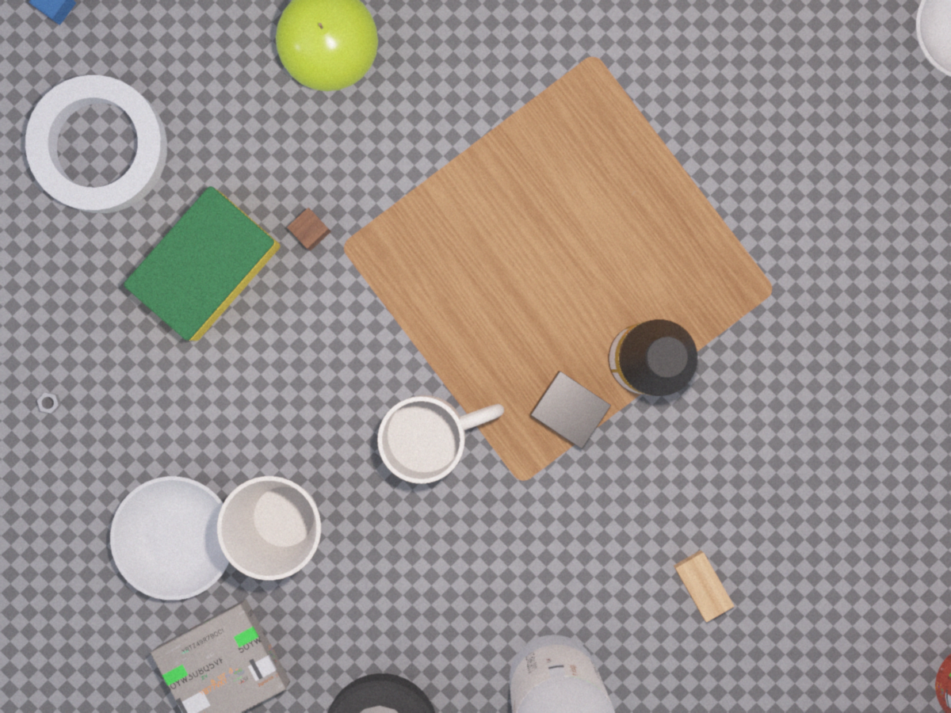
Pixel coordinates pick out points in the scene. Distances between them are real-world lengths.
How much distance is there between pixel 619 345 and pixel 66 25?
1.795 feet

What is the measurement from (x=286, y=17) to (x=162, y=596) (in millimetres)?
489

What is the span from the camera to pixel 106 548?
1.119 m

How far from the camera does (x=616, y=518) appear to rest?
112.0cm

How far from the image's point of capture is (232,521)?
106.1cm

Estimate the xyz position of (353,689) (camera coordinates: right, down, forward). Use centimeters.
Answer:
(-10.1, 27.6, 108.6)

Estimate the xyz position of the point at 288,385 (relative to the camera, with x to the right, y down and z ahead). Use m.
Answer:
(-0.160, 0.025, 1.121)

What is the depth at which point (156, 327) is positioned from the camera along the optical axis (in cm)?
112.1

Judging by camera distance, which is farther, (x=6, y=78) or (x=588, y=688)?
(x=6, y=78)

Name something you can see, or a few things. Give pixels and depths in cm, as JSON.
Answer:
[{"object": "block", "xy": [704, 585], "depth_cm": 110.4}]

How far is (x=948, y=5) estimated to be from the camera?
111.9 cm

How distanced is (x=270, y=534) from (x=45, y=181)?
352 mm

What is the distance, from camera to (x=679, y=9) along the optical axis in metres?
1.123

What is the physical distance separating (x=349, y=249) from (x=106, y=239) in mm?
208

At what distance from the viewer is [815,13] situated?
112.3cm

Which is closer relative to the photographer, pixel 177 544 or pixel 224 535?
pixel 224 535

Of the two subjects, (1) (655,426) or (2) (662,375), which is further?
(1) (655,426)

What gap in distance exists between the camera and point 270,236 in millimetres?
1100
